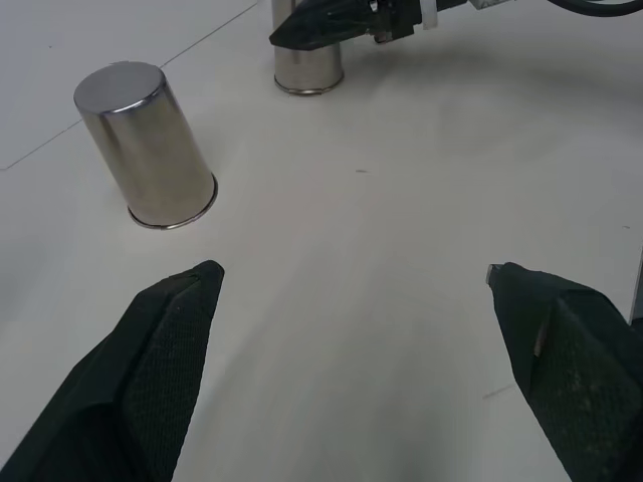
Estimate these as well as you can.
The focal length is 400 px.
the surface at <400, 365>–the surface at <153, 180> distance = 17 cm
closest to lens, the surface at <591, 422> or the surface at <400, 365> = The surface at <591, 422>
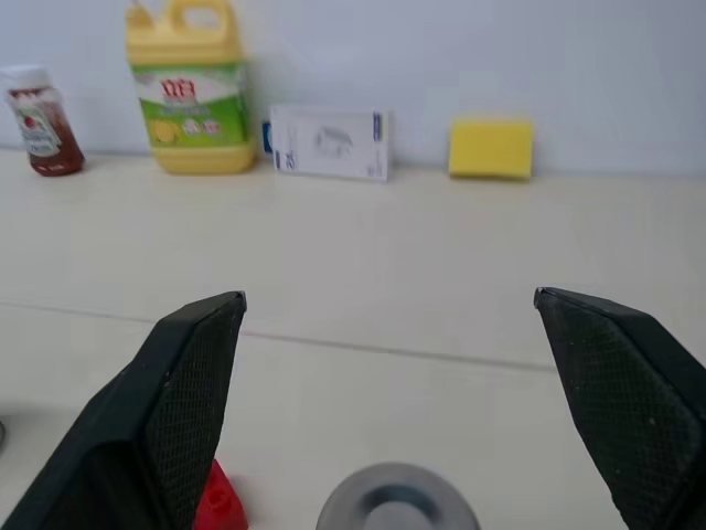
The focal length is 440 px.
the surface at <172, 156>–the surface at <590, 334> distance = 66 cm
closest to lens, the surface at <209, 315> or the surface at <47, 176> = The surface at <209, 315>
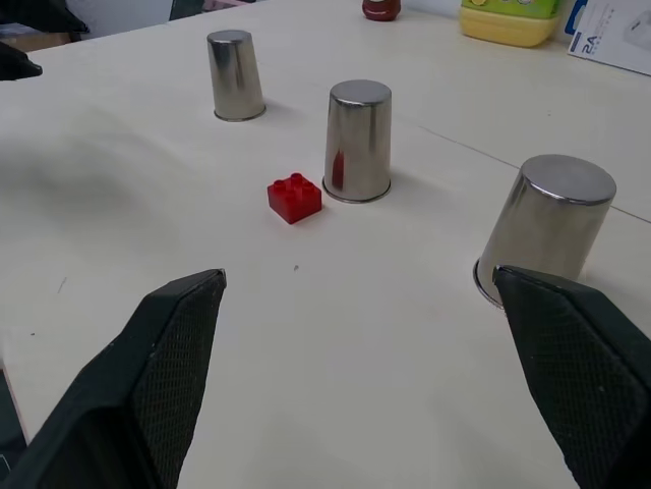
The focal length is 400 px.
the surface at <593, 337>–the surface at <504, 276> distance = 3 cm
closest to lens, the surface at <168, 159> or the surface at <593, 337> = The surface at <593, 337>
